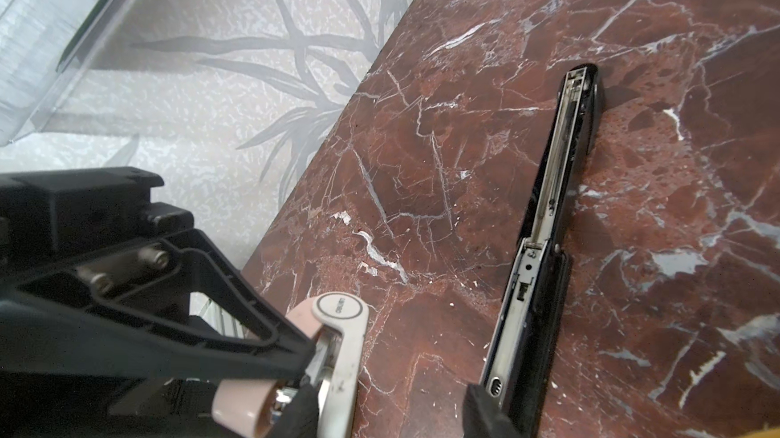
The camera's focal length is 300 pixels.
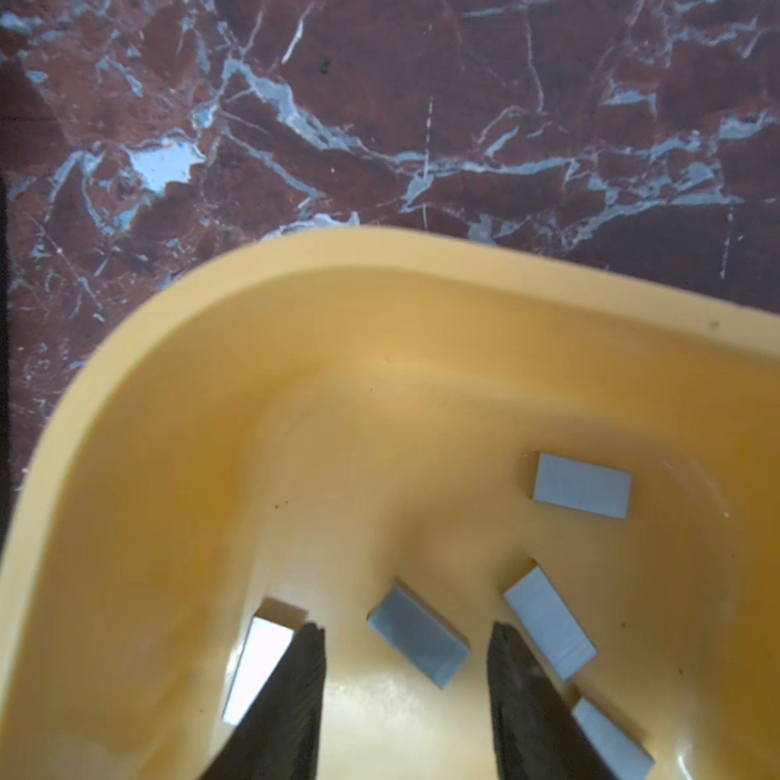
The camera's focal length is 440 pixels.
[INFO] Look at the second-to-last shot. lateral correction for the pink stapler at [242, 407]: Left
